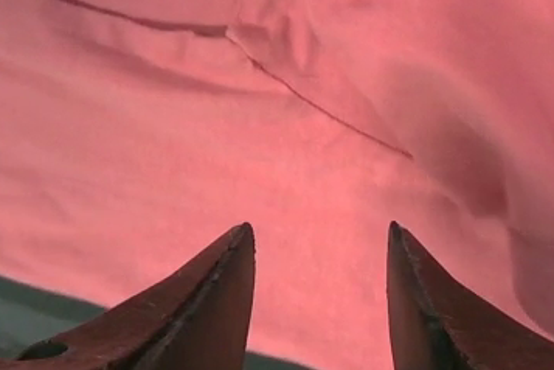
Prompt: How far the fingers are from the salmon-pink cloth seen at [515, 27]? No need to be exact.
Response: 3 inches

